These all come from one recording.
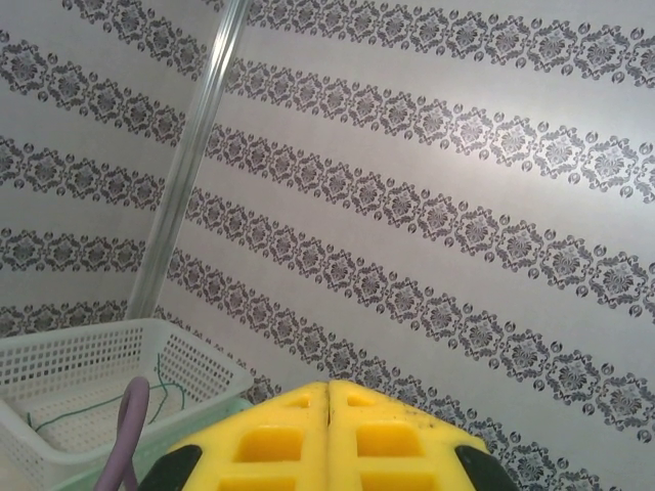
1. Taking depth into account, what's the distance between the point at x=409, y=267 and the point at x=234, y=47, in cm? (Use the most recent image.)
55.6 centimeters
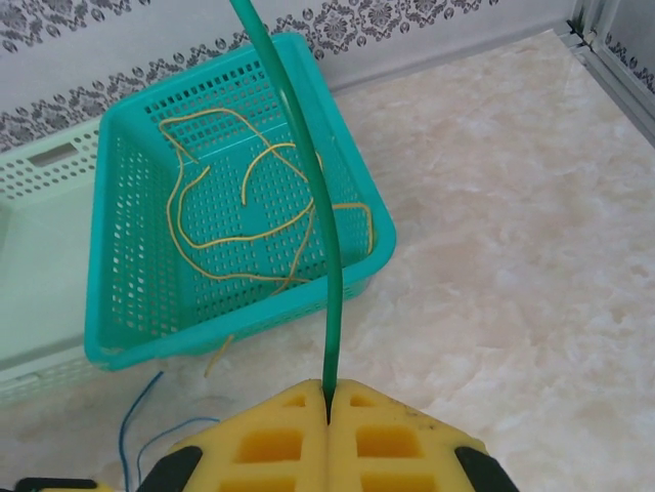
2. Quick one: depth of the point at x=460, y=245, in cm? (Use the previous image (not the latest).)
58.3 centimeters
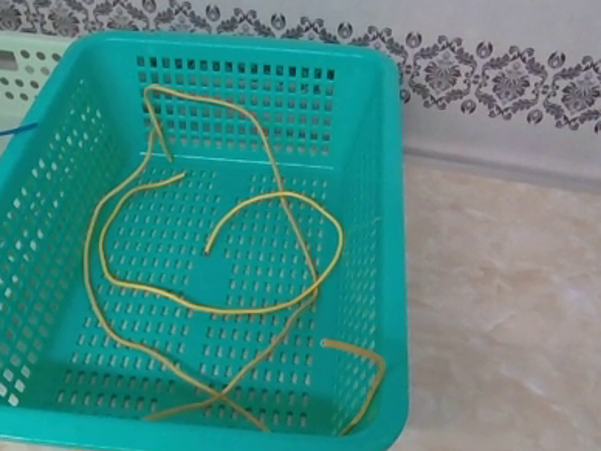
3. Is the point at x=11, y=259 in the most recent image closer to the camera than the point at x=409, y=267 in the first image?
Yep
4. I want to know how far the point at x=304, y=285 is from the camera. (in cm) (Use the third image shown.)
46.2 centimeters
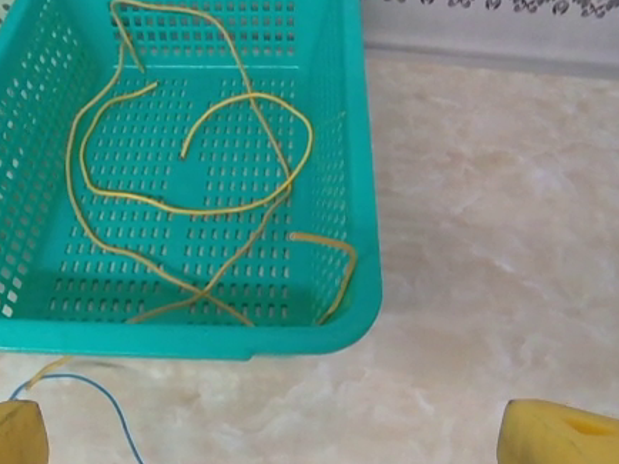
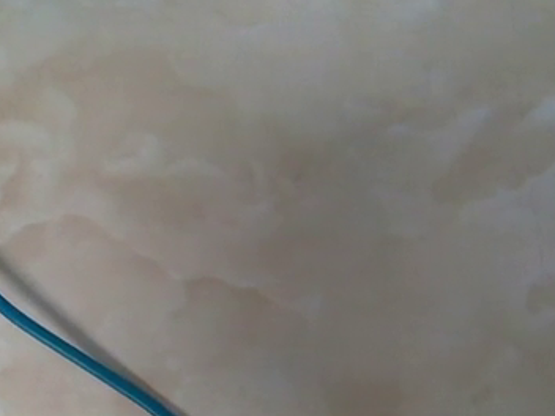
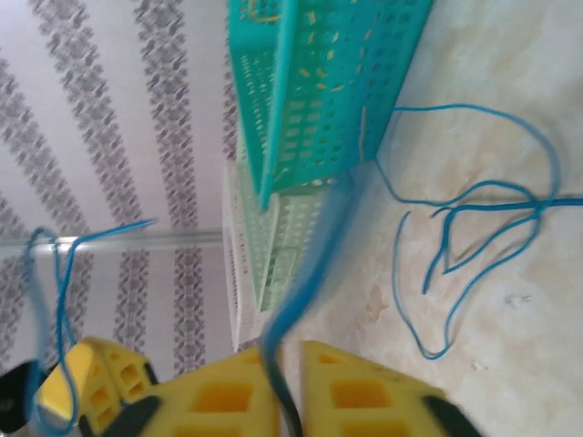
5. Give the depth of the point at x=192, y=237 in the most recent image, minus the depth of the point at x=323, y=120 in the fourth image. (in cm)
55.7 centimeters
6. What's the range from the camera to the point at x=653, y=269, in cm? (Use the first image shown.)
47.7 centimeters
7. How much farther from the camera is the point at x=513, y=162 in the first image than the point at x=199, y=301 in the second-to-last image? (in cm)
42.4 centimeters
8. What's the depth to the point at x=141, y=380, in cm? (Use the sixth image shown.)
21.7 centimeters
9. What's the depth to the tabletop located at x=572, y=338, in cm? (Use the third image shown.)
44.3 centimeters
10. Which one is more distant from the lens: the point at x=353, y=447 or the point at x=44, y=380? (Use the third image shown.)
The point at x=44, y=380
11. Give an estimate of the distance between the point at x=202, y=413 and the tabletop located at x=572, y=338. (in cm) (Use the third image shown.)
27.3 centimeters
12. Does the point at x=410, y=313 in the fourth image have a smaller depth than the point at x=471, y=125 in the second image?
Yep
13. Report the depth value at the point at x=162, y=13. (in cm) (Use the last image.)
52.7 centimeters
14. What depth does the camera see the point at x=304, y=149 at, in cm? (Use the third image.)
54.9 centimeters
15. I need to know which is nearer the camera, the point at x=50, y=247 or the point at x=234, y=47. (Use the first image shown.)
The point at x=50, y=247
